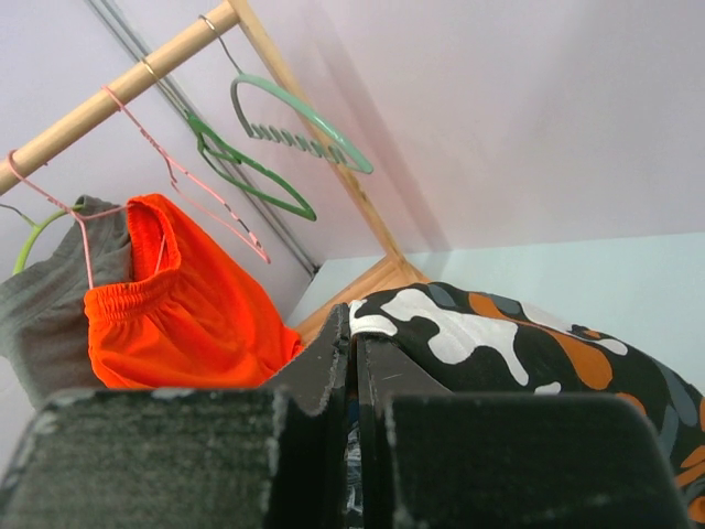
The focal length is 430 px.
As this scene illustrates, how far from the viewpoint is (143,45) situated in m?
0.792

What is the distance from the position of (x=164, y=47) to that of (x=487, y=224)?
577 millimetres

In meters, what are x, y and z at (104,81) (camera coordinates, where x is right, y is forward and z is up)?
(-0.455, 0.764, 0.334)

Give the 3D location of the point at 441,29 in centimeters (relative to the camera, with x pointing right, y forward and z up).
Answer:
(11.2, 57.3, 31.9)

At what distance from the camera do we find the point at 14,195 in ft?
2.258

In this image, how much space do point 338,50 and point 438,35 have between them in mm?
163

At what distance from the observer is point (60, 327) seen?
1.528 feet

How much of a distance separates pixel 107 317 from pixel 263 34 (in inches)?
15.27

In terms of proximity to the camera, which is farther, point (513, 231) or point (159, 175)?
point (159, 175)

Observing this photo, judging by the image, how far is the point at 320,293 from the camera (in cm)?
102.9

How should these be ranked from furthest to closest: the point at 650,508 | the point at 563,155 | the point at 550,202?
the point at 550,202
the point at 563,155
the point at 650,508

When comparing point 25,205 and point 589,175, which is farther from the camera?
point 25,205

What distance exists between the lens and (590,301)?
24.86 inches

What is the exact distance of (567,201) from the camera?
2.233 ft

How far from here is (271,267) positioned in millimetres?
1073

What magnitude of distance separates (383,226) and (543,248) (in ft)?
0.954

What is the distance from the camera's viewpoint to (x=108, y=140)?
808 mm
